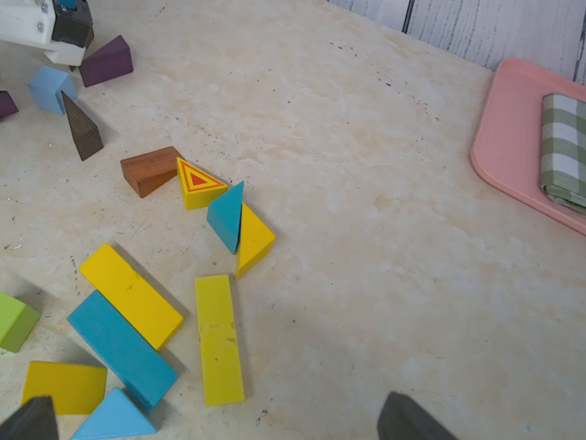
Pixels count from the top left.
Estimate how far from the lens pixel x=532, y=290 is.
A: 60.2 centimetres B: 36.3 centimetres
B
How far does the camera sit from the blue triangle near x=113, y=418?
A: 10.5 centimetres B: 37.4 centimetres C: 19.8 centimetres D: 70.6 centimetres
C
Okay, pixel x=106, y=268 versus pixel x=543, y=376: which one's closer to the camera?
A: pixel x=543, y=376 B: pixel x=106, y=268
B
